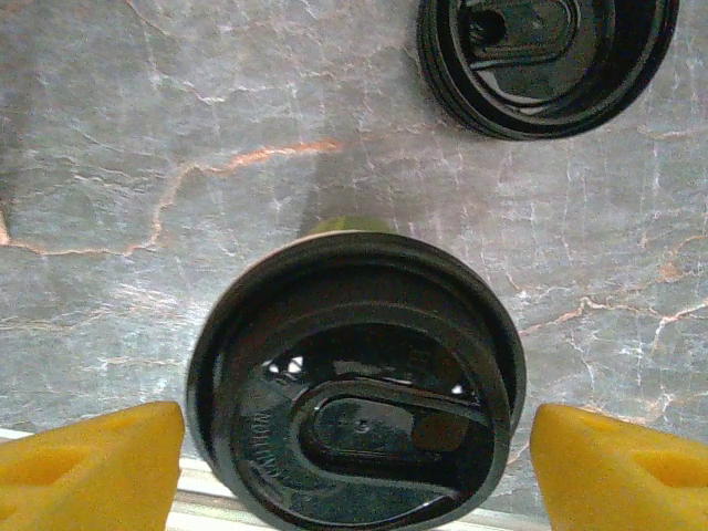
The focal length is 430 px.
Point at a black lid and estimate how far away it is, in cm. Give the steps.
Position in the image: (520, 69)
Edge pixels: (422, 69), (656, 69)
Apparent span = 656 - 422 = 234 px
Actual span ≈ 8.7 cm
Depth = focal length × actual span / apparent span = 430 × 8.7 / 234 = 16.0 cm
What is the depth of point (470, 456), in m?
0.10
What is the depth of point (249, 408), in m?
0.10
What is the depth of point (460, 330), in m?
0.09
